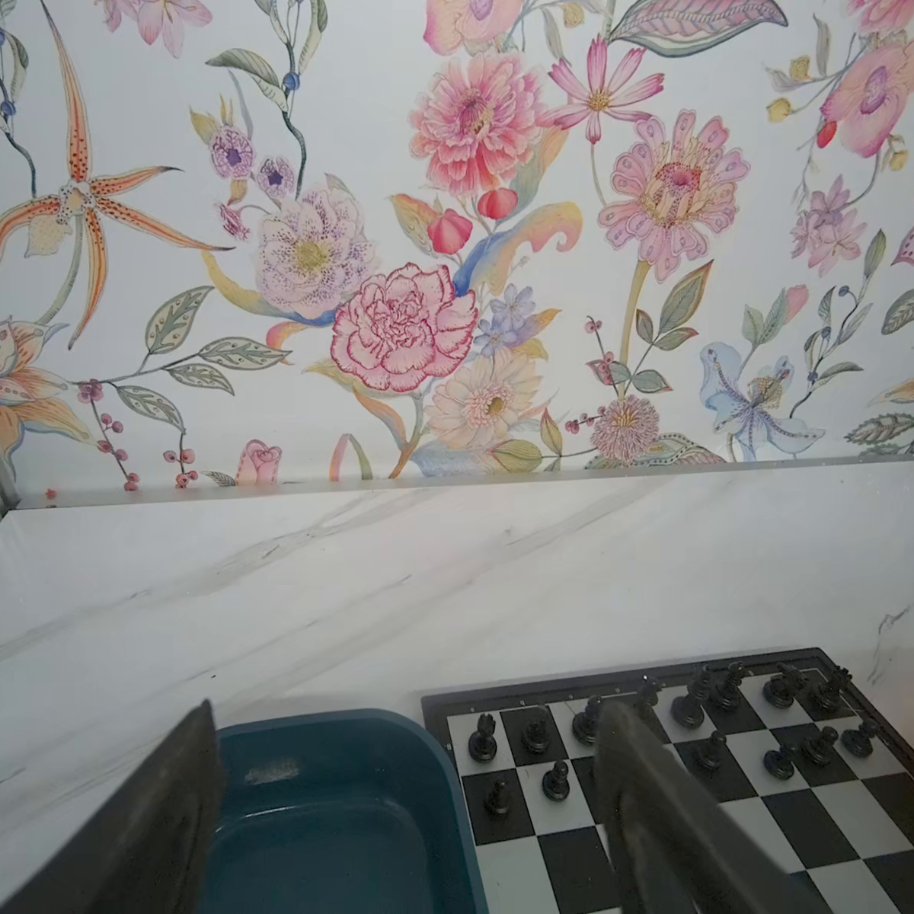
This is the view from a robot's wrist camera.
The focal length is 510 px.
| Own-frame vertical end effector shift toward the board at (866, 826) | down |
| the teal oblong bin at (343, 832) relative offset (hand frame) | left 1.4 inches, down 9.3 inches and forward 4.4 inches |
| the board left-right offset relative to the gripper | right 10.6 inches |
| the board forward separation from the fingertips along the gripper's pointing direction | 4.3 inches |
